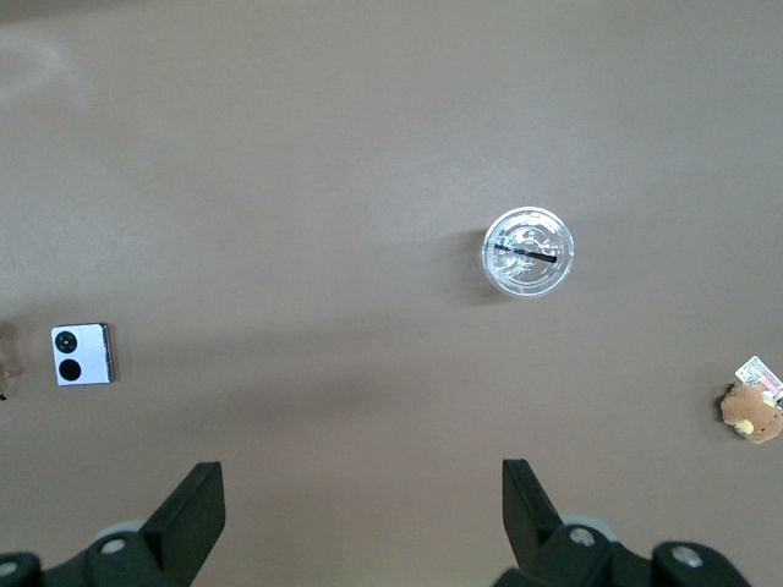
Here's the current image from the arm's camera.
Operator: If I exchange the positions of the brown plush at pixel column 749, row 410 and the phone, which way does the phone travel in this photo, right or left?
Robot: right
Operator: If the robot visits the brown plush first and then the phone, which way does it travel between them, left or right?
Robot: left
